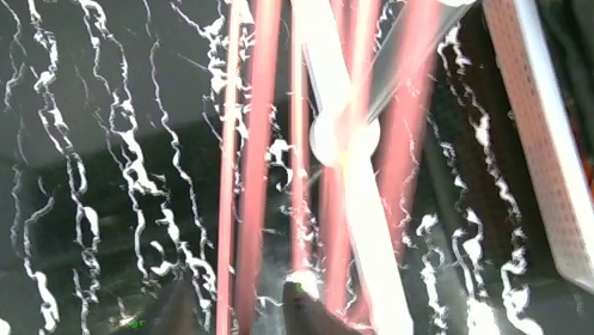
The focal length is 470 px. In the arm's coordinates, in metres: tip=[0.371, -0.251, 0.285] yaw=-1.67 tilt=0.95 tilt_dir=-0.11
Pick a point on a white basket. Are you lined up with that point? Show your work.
White basket: at (573, 225)
Spot straight below the gripper: (236, 276)
Offset right in the picture ≈ 0.257 m
Offset up in the picture ≈ 0.043 m
Picture right, in the arm's axes = (cos(yaw), sin(yaw)) = (cos(-1.67), sin(-1.67)) = (-0.099, -0.995)
Picture up, in the arm's axes = (-sin(yaw), cos(yaw)) = (0.995, -0.099)
Move = offset right × picture right + offset up × picture up = 0.257 × (-0.099, -0.995) + 0.043 × (0.995, -0.099) = (0.017, -0.260) m
Goal = tip + move = (0.371, -0.251) + (0.017, -0.260) = (0.388, -0.511) m
Distance to move = √(0.017² + (-0.260)²) = 0.261 m
Lined up (within 0.02 m)? 0.261 ≥ 0.02, so no
